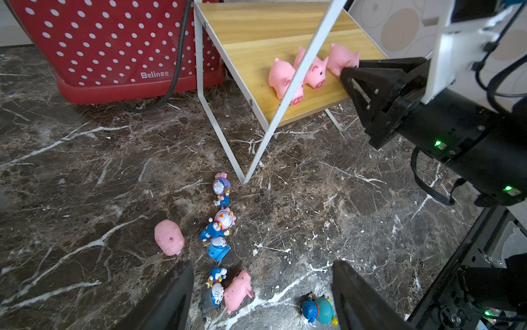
Would shifting the gripper slightly rightward, as seen by the camera, bring it nearer to the blue figurine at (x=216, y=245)?
Answer:
No.
With a dark bar growing down from the image's top, would the pink pig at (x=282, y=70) stay uncovered longer than the blue figurine?
Answer:
No.
